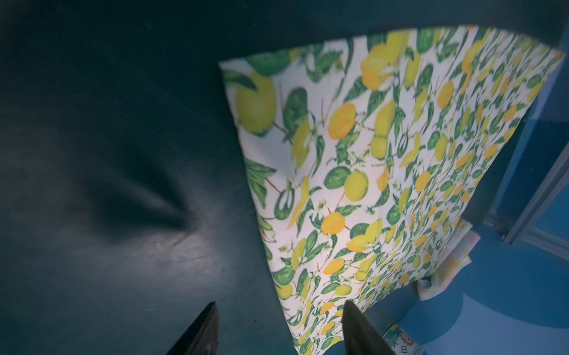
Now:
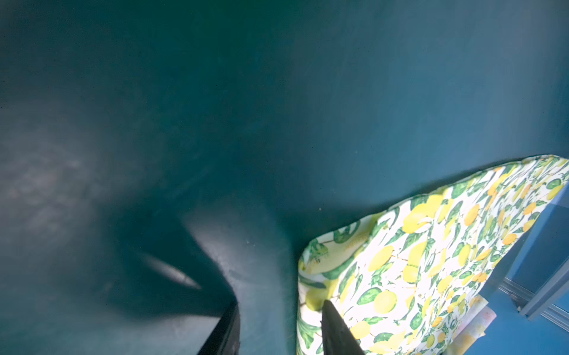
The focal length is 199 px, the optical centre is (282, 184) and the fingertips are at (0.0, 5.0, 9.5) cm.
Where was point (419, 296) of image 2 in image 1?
[393, 186]
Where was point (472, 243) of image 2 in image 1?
[449, 135]
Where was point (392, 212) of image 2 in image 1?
[343, 42]
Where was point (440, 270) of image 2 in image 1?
[415, 160]
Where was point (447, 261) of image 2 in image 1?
[422, 151]
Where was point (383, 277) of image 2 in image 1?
[350, 152]
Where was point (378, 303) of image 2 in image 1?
[349, 188]
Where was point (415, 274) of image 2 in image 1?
[384, 147]
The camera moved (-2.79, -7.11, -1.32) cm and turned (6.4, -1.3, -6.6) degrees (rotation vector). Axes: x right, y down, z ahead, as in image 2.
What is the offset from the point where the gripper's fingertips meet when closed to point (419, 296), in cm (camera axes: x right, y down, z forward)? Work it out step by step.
Same point in image 1: (393, 186)
Lens distortion: small, but non-square pixels can throw off triangulation
Estimated depth ≈ 18.8 cm
Right of the camera ≈ 13.0 cm
Down from the camera ≈ 9.9 cm
Offset = (right, down, depth) - fingertips = (13.0, 9.9, 18.8) - (0.0, 5.0, 9.5) = (13.0, 4.9, 9.3) cm
If I closed now, would that point be between the fingertips? no
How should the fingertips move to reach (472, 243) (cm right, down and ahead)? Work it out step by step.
Same point in image 1: (449, 135)
Lens distortion: small, but non-square pixels can throw off triangulation
Estimated depth ≈ 21.8 cm
Right of the camera ≈ 20.9 cm
Down from the camera ≈ 6.1 cm
Offset = (right, down, depth) - fingertips = (20.9, 6.1, 21.8) - (0.0, 5.0, 9.5) = (20.9, 1.1, 12.3) cm
If I closed now, would that point be between the fingertips? no
